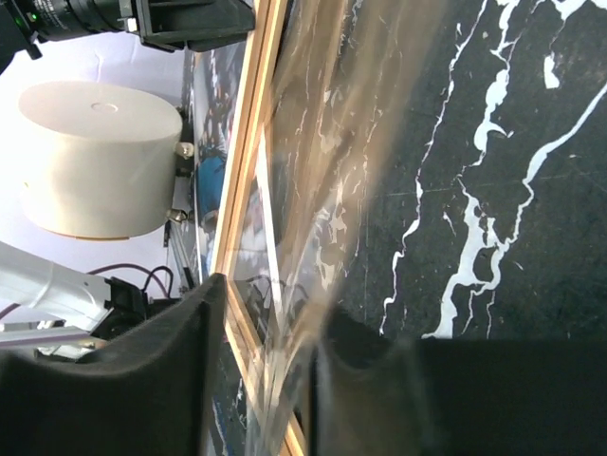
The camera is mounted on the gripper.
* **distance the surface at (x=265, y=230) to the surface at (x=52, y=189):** 402 millimeters
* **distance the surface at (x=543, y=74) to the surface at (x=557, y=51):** 7 millimeters
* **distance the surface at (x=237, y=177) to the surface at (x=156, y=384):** 322 millimeters
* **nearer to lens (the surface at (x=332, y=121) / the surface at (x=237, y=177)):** the surface at (x=332, y=121)
